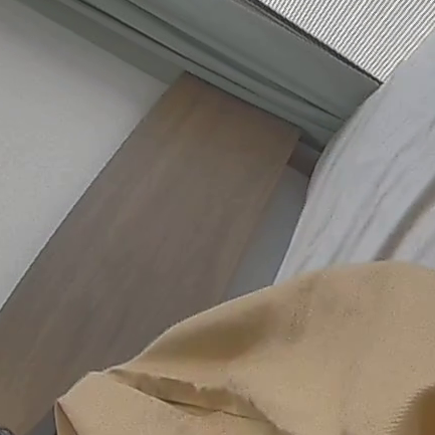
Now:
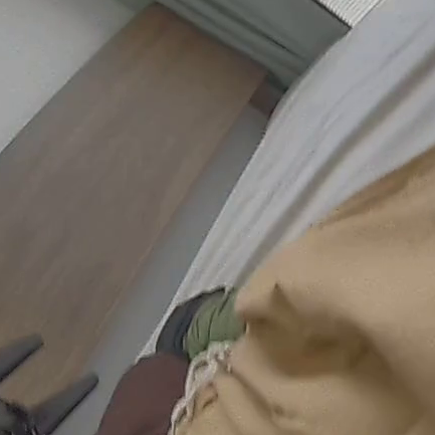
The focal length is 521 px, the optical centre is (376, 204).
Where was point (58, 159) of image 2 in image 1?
[110, 236]
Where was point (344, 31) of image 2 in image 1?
[375, 86]
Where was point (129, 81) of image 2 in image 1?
[169, 153]
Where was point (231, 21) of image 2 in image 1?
[262, 85]
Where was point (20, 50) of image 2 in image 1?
[59, 131]
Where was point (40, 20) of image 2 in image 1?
[75, 99]
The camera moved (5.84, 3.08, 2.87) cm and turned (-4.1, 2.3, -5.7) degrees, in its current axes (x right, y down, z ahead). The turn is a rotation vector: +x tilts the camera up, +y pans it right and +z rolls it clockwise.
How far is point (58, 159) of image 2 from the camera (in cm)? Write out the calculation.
In image 1: (110, 236)
Lens distortion: too large to triangulate
Depth by eye: about 102.9 cm
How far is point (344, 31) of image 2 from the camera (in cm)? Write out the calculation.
In image 1: (375, 86)
Lens distortion: too large to triangulate
Depth by eye: about 133.3 cm
